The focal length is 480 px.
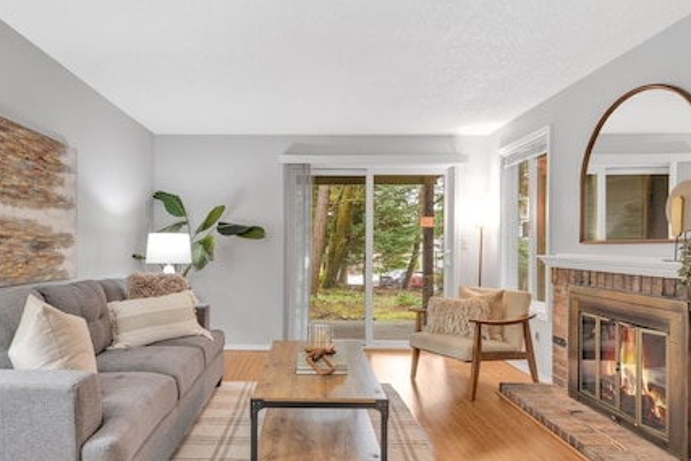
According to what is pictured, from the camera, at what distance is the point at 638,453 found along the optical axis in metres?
2.61

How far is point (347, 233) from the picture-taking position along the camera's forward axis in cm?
538

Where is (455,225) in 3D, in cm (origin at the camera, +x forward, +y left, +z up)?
(539, -118, 4)

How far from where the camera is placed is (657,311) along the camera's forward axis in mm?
2774

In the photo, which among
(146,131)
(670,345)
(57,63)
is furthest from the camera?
(146,131)

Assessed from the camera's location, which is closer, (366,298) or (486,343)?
(486,343)

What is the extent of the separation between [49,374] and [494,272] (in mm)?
4447

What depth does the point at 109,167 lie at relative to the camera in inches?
157

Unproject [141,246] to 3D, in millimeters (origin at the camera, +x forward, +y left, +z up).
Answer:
(4843, 2156, -175)

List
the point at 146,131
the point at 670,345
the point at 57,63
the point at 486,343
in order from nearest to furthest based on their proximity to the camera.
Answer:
the point at 670,345, the point at 57,63, the point at 486,343, the point at 146,131

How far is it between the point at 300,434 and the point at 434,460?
0.74 metres

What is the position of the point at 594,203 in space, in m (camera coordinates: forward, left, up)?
(3.46, -1.69, 0.18)

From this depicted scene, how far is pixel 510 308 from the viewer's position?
159 inches

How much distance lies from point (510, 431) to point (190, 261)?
2920 millimetres

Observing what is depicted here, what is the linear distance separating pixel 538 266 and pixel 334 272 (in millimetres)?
2080

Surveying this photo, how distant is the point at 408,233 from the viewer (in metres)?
5.43

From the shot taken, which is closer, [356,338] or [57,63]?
[57,63]

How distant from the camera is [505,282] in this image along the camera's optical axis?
501 cm

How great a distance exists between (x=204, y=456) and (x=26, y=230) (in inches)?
66.5

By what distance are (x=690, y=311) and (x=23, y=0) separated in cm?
373

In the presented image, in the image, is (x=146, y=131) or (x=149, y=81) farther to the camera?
(x=146, y=131)

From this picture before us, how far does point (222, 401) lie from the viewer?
335 centimetres

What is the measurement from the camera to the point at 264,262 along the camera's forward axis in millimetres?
5195
